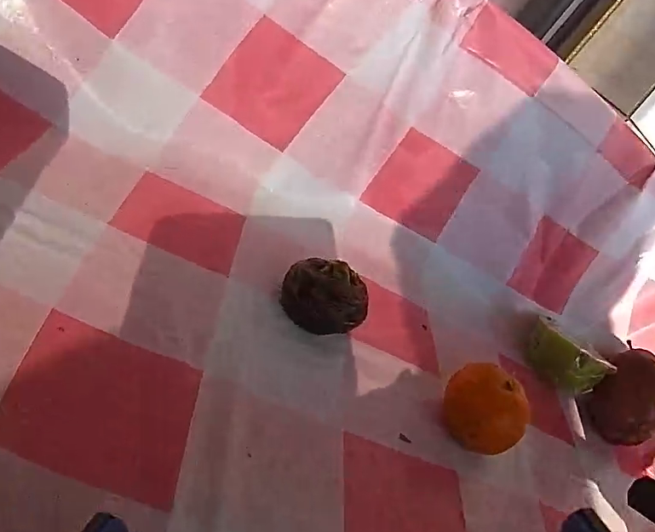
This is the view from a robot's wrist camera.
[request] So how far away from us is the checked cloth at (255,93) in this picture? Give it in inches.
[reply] 10.6 in
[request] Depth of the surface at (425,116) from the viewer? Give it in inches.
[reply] 11.5 in
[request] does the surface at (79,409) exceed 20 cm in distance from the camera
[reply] no
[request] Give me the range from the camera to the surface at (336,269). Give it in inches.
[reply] 9.0 in
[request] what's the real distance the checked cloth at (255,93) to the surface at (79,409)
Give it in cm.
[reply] 19.1 cm
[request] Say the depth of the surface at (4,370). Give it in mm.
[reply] 133 mm
